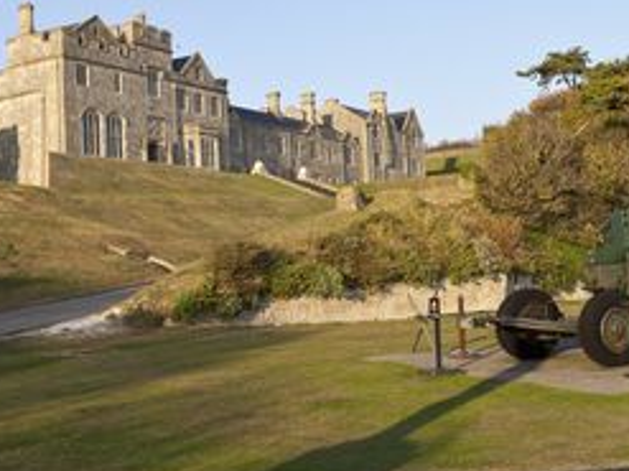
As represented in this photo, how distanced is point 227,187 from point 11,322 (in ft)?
133

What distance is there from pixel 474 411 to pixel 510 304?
4109 mm

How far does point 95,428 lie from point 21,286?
24.2 meters

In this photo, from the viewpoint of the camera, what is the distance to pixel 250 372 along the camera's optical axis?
1563 cm

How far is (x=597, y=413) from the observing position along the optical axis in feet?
36.9

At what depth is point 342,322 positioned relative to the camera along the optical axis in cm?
2578

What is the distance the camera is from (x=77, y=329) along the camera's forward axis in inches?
976

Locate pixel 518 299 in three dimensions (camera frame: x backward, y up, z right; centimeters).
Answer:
(-1577, -84, 266)

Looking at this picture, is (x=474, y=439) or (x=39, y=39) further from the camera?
(x=39, y=39)

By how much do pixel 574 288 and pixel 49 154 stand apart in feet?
125

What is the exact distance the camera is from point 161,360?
18.3 metres

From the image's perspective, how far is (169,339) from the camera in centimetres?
2216

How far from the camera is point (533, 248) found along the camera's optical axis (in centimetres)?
2928

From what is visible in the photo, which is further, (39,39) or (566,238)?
(39,39)

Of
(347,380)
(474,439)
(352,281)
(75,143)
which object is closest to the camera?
(474,439)

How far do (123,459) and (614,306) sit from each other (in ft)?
23.2

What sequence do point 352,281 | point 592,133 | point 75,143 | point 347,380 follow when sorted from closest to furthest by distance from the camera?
point 347,380 < point 352,281 < point 592,133 < point 75,143

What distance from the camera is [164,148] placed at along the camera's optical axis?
71.7 meters

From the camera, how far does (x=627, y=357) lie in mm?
14514

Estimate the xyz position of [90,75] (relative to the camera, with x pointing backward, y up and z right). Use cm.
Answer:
(-6535, 990, -1374)

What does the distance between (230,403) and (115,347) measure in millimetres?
8647

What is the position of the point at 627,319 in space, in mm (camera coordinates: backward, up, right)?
(-14540, -994, 3708)

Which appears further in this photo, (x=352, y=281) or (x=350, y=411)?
(x=352, y=281)
